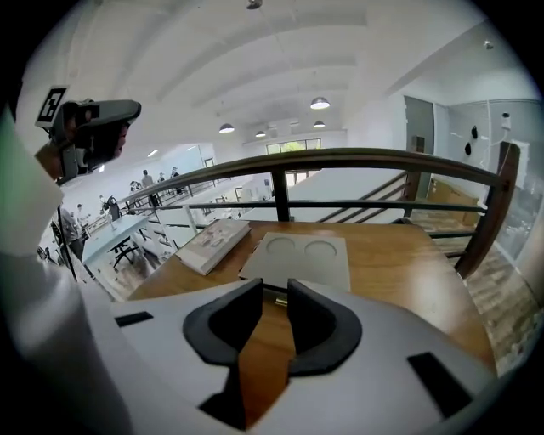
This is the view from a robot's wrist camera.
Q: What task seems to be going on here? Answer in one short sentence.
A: A gripper seems to be about to handle the flat, pale item on the table.
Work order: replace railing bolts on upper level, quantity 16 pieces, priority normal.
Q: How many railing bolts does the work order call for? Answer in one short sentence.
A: The work order calls for 16 pieces.
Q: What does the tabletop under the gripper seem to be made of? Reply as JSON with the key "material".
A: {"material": "wood"}
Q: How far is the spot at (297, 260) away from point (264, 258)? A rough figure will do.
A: approx. 8 centimetres
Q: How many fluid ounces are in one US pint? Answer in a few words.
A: 16 US fluid ounces
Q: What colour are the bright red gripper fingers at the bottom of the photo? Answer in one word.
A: Black
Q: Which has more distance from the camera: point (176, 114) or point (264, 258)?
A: point (176, 114)
